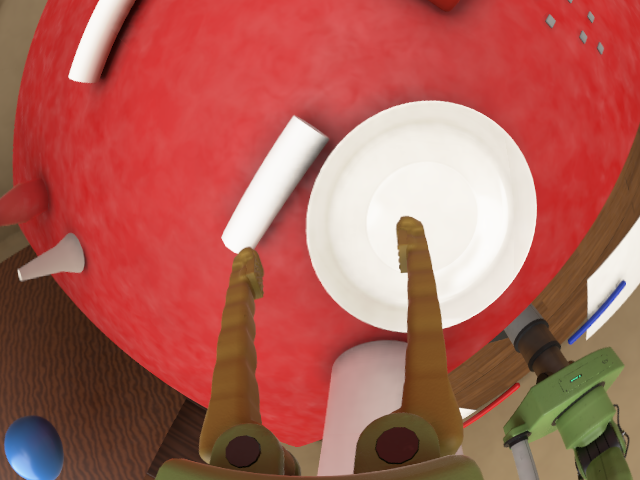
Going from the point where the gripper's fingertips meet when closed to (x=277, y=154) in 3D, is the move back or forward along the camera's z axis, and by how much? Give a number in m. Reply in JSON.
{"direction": "forward", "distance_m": 0.051}

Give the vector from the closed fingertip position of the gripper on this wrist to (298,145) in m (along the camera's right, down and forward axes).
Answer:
(-0.025, -0.093, 0.044)

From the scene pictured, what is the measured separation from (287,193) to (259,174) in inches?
1.38

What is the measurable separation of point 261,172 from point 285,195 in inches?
1.36

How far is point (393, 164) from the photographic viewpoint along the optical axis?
0.799 feet

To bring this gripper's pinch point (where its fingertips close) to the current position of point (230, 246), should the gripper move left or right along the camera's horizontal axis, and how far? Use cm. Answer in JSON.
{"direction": "left", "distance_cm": 10.8}

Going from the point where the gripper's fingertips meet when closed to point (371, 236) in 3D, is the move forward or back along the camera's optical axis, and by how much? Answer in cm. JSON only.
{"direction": "forward", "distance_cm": 10.9}

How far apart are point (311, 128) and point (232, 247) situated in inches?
6.13

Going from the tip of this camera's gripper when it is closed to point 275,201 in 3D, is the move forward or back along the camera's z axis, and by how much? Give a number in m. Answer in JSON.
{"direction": "forward", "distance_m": 0.074}

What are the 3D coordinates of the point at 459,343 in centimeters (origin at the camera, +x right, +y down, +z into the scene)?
(23.3, 17.3, 34.3)

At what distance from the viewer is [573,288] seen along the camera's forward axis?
104.0 cm

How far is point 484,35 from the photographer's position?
17.0 cm

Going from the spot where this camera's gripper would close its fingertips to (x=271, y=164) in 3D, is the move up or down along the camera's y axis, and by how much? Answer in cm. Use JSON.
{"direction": "up", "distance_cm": 7.8}

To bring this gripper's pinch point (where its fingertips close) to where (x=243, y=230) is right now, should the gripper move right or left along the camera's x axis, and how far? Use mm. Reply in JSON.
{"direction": "left", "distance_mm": 88}

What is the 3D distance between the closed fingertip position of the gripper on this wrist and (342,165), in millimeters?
98

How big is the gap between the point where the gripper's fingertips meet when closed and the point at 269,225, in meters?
0.122

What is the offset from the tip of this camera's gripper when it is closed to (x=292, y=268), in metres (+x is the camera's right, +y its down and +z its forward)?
(-0.041, 0.032, 0.148)

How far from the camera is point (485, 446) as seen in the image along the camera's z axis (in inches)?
49.54

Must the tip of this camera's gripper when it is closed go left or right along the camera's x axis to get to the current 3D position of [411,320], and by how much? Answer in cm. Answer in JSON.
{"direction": "right", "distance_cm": 2.6}

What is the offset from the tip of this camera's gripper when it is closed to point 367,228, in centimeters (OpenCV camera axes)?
(4.9, -1.8, 10.5)
